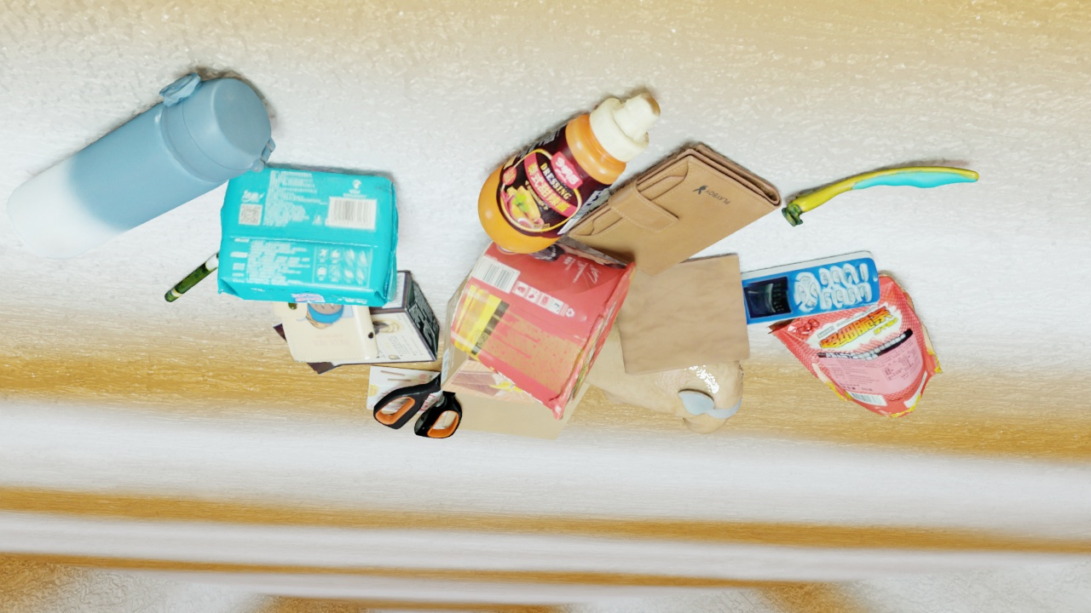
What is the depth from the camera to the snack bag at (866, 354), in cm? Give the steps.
Opposite edges: (792, 354), (911, 299)
True size across the line of sight ≈ 13.1 cm
Apparent size = √((911 − 792)² + (354 − 299)²) = 131 px
Focal length ≈ 780 px
Depth = focal length × true size / apparent size = 780 × 13.1 / 131 = 78.0 cm
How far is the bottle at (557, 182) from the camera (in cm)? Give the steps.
Opposite edges: (493, 243), (646, 91)
True size across the line of sight ≈ 14.7 cm
Apparent size = √((646 − 493)² + (243 − 91)²) = 216 px
Depth = focal length × true size / apparent size = 780 × 14.7 / 216 = 53.1 cm
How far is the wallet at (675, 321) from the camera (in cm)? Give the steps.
Opposite edges: (616, 323), (744, 307)
True size across the line of sight ≈ 11.6 cm
Apparent size = √((744 − 616)² + (323 − 307)²) = 129 px
Depth = focal length × true size / apparent size = 780 × 11.6 / 129 = 70.1 cm
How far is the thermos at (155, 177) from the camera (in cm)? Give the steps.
Opposite edges: (11, 224), (264, 104)
True size across the line of sight ≈ 19.1 cm
Apparent size = √((264 − 11)² + (224 − 104)²) = 280 px
Depth = focal length × true size / apparent size = 780 × 19.1 / 280 = 53.2 cm
